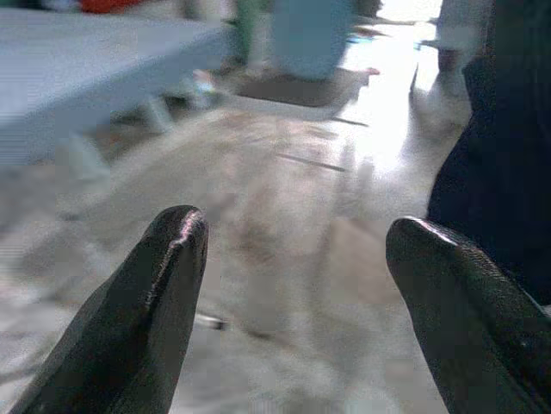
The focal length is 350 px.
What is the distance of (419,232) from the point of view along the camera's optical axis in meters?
0.089

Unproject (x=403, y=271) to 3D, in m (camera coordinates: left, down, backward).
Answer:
(-0.034, 0.018, -0.095)

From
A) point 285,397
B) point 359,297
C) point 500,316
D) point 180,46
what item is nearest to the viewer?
point 500,316

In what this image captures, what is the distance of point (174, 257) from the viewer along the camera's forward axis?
73mm

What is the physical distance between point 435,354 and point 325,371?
2.693 feet

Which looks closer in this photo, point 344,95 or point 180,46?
point 180,46

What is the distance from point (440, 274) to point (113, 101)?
1.236ft

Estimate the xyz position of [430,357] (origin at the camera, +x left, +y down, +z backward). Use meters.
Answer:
(-0.035, 0.034, -0.078)

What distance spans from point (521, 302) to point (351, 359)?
849 millimetres

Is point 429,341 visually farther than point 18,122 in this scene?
No

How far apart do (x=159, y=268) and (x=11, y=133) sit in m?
0.311

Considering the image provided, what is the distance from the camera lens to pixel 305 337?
2.841 feet

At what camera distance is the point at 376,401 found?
30.30 inches

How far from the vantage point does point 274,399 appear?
78.2 cm

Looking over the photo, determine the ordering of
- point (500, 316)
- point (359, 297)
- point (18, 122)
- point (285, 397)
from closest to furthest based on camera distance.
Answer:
point (500, 316) → point (18, 122) → point (285, 397) → point (359, 297)

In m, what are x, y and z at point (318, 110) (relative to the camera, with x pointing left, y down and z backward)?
(-0.107, -0.253, -0.930)

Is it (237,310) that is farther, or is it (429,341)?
(237,310)

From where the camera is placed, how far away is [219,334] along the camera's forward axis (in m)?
0.885

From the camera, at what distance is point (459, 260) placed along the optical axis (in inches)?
2.89

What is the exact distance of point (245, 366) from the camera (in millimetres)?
828

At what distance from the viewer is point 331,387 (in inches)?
31.13

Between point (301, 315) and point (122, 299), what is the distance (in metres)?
0.892

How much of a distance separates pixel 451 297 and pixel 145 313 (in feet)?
0.194
